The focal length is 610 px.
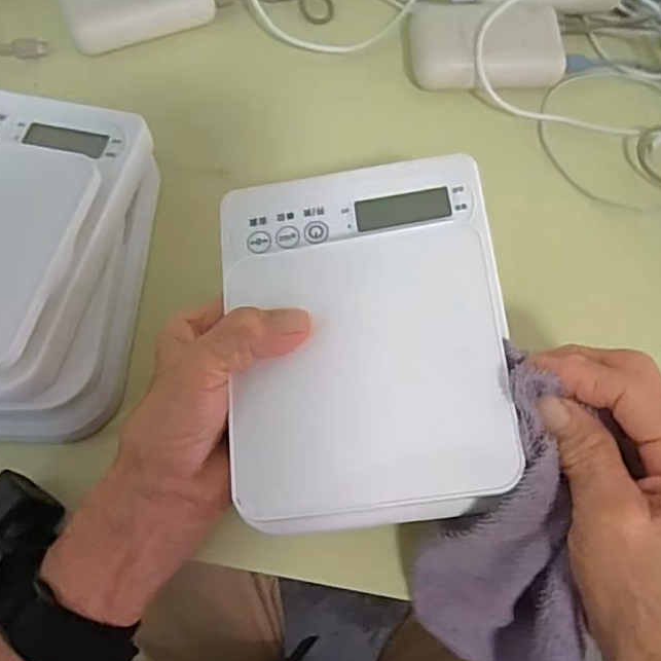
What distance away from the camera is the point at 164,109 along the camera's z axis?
429 millimetres

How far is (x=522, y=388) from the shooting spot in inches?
9.63

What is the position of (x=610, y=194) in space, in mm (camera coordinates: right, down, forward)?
(186, -89, 403)

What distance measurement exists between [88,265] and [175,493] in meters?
0.13

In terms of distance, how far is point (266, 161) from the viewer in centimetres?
41.8

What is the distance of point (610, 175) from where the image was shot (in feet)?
1.33

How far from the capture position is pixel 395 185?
1.034 feet

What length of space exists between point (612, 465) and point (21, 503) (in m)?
0.26

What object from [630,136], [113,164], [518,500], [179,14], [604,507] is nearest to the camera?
[604,507]

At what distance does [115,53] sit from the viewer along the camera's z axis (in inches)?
17.80

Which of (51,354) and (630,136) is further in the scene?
(630,136)

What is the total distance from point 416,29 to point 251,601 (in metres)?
0.49

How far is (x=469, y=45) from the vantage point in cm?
42.0

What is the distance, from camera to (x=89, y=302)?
327 millimetres

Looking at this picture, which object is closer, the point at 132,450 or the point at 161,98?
the point at 132,450

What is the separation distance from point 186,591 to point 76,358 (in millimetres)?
299

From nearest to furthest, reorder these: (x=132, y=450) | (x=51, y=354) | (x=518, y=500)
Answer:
(x=518, y=500) < (x=132, y=450) < (x=51, y=354)

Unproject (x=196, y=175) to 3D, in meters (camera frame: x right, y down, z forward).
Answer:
(-0.086, -0.100, 0.408)

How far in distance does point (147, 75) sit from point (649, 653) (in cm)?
44.6

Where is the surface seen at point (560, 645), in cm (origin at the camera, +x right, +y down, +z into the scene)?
(9.6, 13.2, 24.6)

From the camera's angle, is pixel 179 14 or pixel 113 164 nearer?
pixel 113 164

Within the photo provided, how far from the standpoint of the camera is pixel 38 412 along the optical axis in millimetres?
309

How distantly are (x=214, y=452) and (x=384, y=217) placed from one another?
0.14 m
